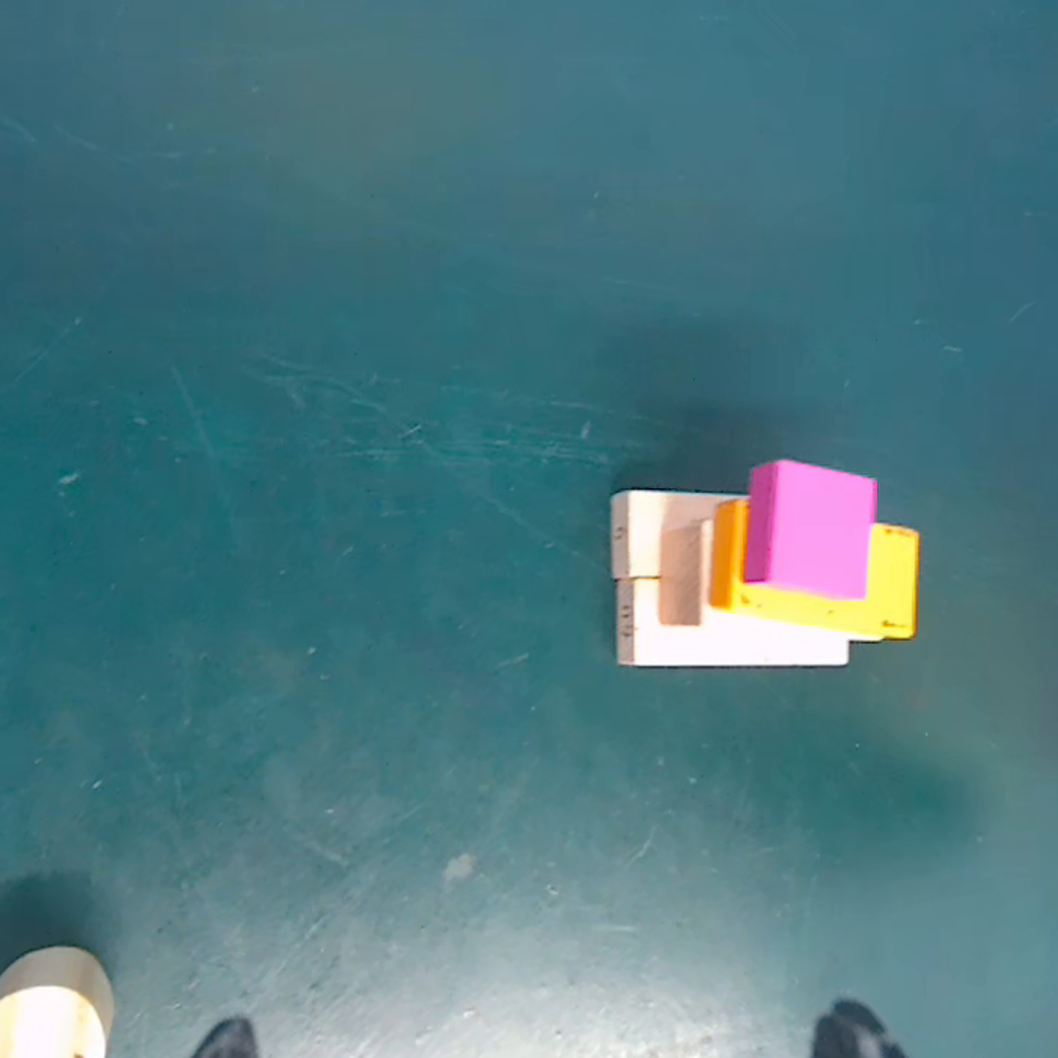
Before the grasp: does the pink block near <811, 513> fit within a 6 centimeters grip aperture?
yes
